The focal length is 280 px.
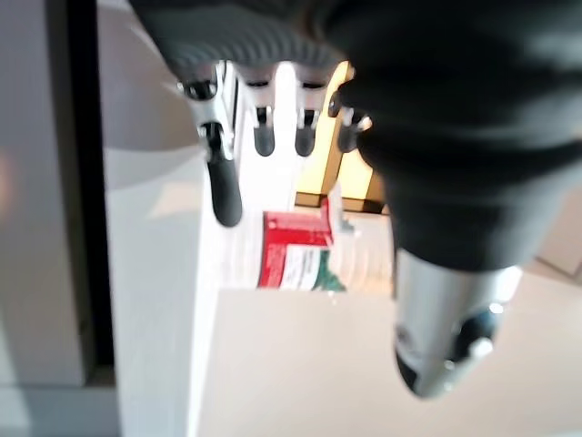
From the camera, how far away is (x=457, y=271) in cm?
6.8

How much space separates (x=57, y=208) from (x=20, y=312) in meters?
0.07

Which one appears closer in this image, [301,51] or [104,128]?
[301,51]

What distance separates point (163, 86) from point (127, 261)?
86 mm

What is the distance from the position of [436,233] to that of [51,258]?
175 millimetres

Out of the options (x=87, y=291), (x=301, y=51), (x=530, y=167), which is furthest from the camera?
(x=87, y=291)

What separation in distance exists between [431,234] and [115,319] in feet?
0.56

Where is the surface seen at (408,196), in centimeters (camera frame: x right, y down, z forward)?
(2.5, -0.9, 6.4)

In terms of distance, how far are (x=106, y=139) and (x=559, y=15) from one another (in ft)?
0.48

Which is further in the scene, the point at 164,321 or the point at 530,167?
the point at 164,321

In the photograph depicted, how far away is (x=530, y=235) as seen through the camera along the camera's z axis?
0.06 m

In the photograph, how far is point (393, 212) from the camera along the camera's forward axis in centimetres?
7.2

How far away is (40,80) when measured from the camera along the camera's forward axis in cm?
11.3

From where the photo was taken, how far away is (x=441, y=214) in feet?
0.20

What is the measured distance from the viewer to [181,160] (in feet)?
0.43

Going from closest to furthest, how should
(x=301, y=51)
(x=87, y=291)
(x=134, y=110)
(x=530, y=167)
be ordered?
(x=530, y=167), (x=301, y=51), (x=134, y=110), (x=87, y=291)

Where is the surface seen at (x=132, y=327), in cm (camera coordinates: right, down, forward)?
(-9.5, 5.3, 16.4)

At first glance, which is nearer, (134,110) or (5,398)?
(134,110)

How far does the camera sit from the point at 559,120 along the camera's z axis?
0.157ft

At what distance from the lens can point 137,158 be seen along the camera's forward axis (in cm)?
12.7

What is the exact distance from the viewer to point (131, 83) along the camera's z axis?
0.12 meters

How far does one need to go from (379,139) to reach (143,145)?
0.11 metres

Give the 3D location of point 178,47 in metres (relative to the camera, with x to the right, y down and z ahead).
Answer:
(-0.032, -0.051, 0.078)
